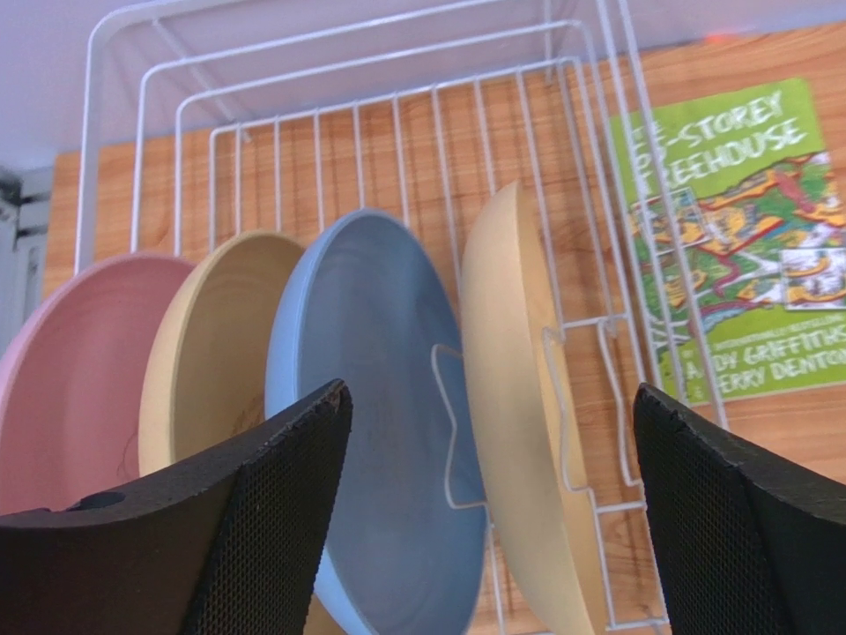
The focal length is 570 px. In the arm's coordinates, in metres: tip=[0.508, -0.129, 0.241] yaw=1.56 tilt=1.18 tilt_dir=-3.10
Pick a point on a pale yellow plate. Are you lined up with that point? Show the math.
Pale yellow plate: pixel (542, 512)
Where the gripper would land, going straight down: (501, 411)
Gap right in the picture ≈ 0.012 m
Gap up in the picture ≈ -0.029 m
Picture right, in the arm's axes = (cos(yaw), sin(yaw)) = (cos(1.56), sin(1.56)) = (0.011, 1.000)
Picture up, in the arm's axes = (-sin(yaw), cos(yaw)) = (-1.000, 0.011)
Move = gap right · picture right + gap up · picture up = 0.012 · (0.011, 1.000) + (-0.029) · (-1.000, 0.011) = (0.029, 0.012) m
Target = tip + move = (0.508, -0.129) + (0.029, 0.012) = (0.537, -0.117) m
Length of the move = √(0.029² + 0.012²) = 0.031 m
Lined up (within 0.02 m)? 0.031 ≥ 0.02, so no
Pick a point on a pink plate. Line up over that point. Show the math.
Pink plate: pixel (56, 424)
Where the gripper would land, going straight down: (501, 411)
Gap right in the picture ≈ -0.167 m
Gap up in the picture ≈ -0.002 m
Picture right, in the arm's axes = (cos(yaw), sin(yaw)) = (cos(1.56), sin(1.56)) = (0.011, 1.000)
Picture up, in the arm's axes = (-sin(yaw), cos(yaw)) = (-1.000, 0.011)
Move = gap right · picture right + gap up · picture up = -0.167 · (0.011, 1.000) + (-0.002) · (-1.000, 0.011) = (0.000, -0.167) m
Target = tip + move = (0.508, -0.129) + (0.000, -0.167) = (0.508, -0.296) m
Length of the move = √(0.000² + (-0.167)²) = 0.167 m
Lined up before the move (within 0.02 m)? 0.167 ≥ 0.02, so no
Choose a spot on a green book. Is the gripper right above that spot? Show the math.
Green book: pixel (781, 292)
Where the gripper would land, going straight down: (501, 411)
Gap right in the picture ≈ 0.151 m
Gap up in the picture ≈ 0.096 m
Picture right, in the arm's axes = (cos(yaw), sin(yaw)) = (cos(1.56), sin(1.56)) = (0.011, 1.000)
Picture up, in the arm's axes = (-sin(yaw), cos(yaw)) = (-1.000, 0.011)
Move = gap right · picture right + gap up · picture up = 0.151 · (0.011, 1.000) + 0.096 · (-1.000, 0.011) = (-0.094, 0.152) m
Target = tip + move = (0.508, -0.129) + (-0.094, 0.152) = (0.414, 0.023) m
Length of the move = √((-0.094)² + 0.152²) = 0.179 m
Lined up (within 0.02 m)? 0.179 ≥ 0.02, so no
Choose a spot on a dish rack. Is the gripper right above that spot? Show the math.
Dish rack: pixel (236, 82)
Where the gripper would land, going straight down: (501, 411)
Gap right in the picture ≈ -0.203 m
Gap up in the picture ≈ 0.250 m
Picture right, in the arm's axes = (cos(yaw), sin(yaw)) = (cos(1.56), sin(1.56)) = (0.011, 1.000)
Picture up, in the arm's axes = (-sin(yaw), cos(yaw)) = (-1.000, 0.011)
Move = gap right · picture right + gap up · picture up = -0.203 · (0.011, 1.000) + 0.250 · (-1.000, 0.011) = (-0.252, -0.200) m
Target = tip + move = (0.508, -0.129) + (-0.252, -0.200) = (0.256, -0.329) m
Length of the move = √((-0.252)² + (-0.200)²) = 0.322 m
Lined up (within 0.02 m)? 0.322 ≥ 0.02, so no
